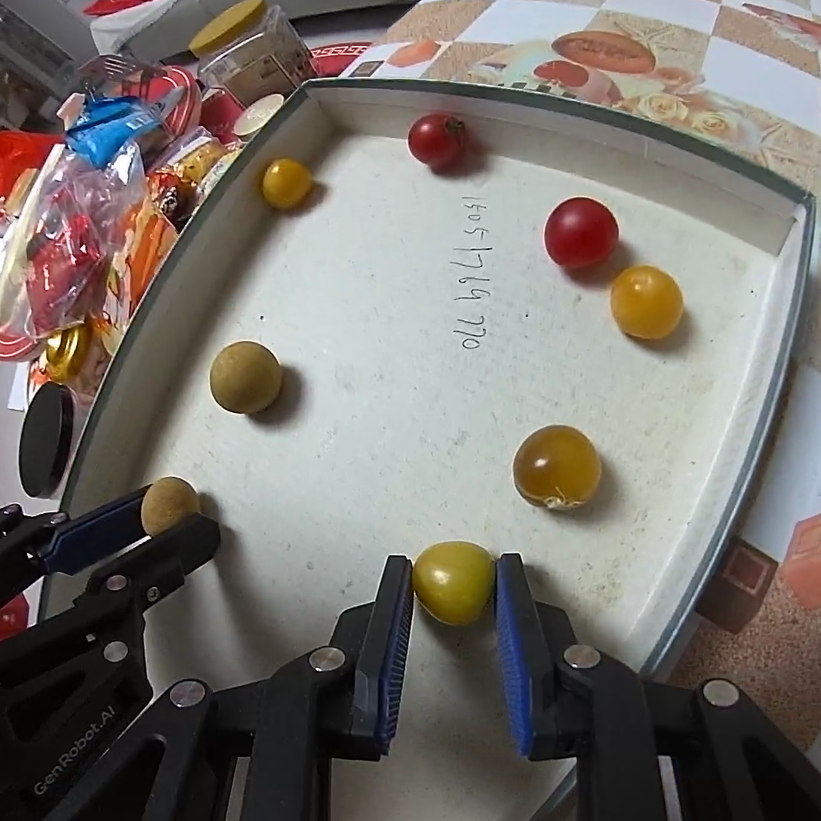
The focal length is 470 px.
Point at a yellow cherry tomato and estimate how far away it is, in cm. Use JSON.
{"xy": [453, 581], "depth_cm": 11.1}
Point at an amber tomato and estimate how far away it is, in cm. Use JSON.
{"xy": [555, 467], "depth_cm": 11.1}
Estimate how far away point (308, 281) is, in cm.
16.5
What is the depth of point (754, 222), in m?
0.12
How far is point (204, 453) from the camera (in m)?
0.16
